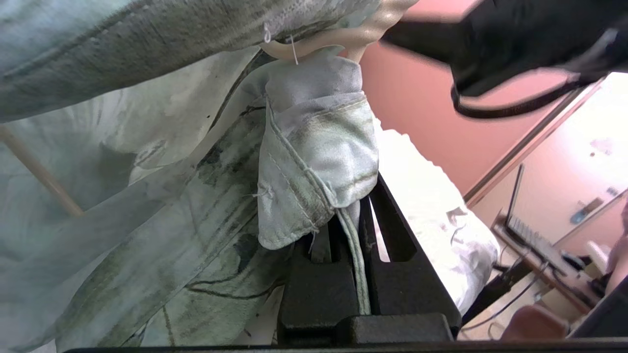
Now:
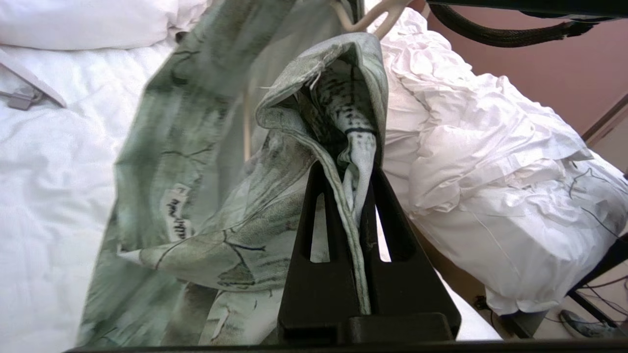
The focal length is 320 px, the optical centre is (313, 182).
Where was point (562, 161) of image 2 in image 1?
[447, 214]
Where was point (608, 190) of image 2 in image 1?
[478, 243]
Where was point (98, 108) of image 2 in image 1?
out of view
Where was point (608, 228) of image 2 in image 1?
[478, 275]
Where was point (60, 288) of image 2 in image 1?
out of view
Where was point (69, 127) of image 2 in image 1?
out of view
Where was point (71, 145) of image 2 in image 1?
out of view
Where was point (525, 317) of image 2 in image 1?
out of view
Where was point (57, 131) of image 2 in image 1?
out of view
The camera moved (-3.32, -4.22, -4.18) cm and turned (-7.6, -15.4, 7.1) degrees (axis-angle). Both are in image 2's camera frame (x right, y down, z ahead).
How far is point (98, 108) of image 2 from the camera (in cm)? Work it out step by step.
In image 1: out of view, so can't triangulate
Depth by eye ~ 60.3 cm
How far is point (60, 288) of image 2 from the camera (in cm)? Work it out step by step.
In image 1: out of view, so can't triangulate
Depth by eye ~ 37.6 cm
